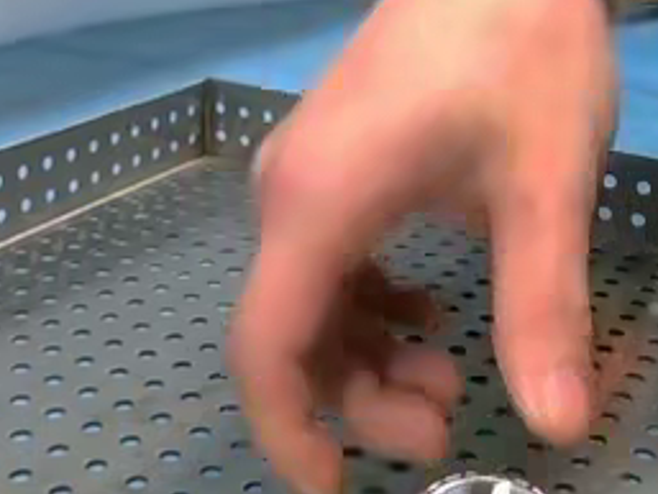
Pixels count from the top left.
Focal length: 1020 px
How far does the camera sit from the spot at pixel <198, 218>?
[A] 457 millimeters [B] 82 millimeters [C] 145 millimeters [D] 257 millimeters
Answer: A
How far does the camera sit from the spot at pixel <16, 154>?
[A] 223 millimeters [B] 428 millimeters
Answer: B
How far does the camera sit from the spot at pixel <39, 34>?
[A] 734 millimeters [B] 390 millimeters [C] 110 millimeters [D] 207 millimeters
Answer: A
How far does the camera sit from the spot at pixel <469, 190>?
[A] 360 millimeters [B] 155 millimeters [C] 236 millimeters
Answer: C
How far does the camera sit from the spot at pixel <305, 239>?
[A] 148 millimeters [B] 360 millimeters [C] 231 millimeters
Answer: C
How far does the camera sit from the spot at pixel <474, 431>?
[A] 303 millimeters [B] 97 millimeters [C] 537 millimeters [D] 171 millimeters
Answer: A
